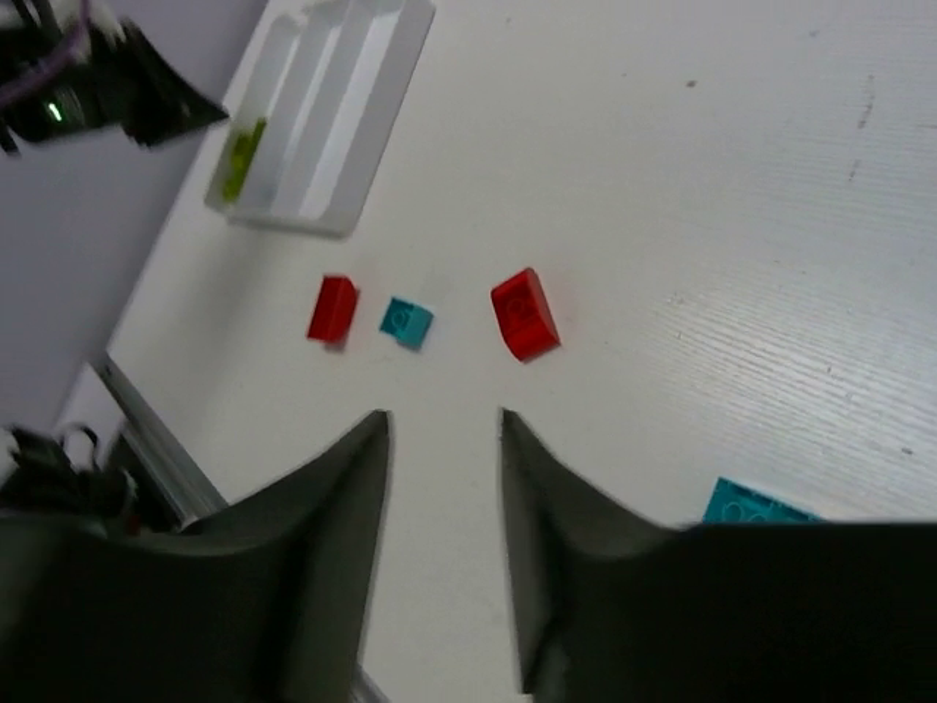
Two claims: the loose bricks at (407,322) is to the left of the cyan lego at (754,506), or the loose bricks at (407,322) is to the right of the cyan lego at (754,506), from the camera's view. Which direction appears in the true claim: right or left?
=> left
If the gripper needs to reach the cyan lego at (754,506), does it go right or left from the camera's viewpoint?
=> right
